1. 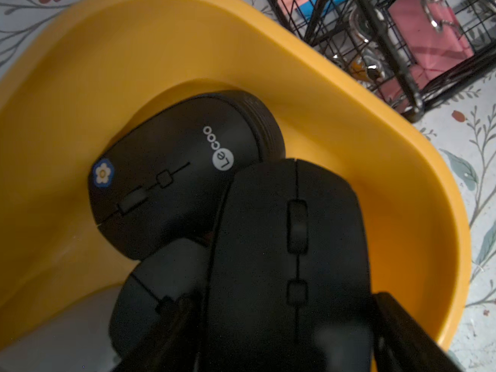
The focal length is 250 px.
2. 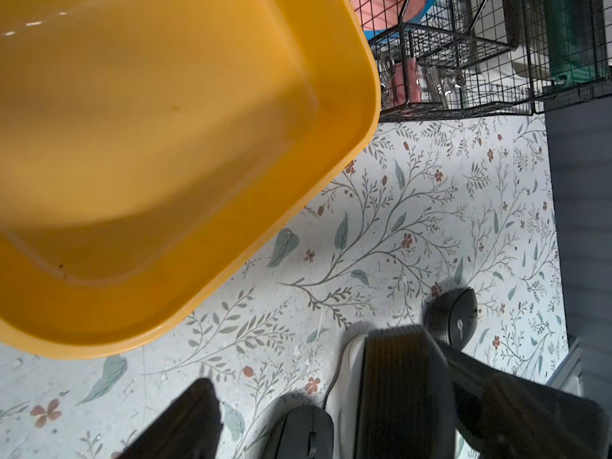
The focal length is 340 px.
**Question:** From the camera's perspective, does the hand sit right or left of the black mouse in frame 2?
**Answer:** left

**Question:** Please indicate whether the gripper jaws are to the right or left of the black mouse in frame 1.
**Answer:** right

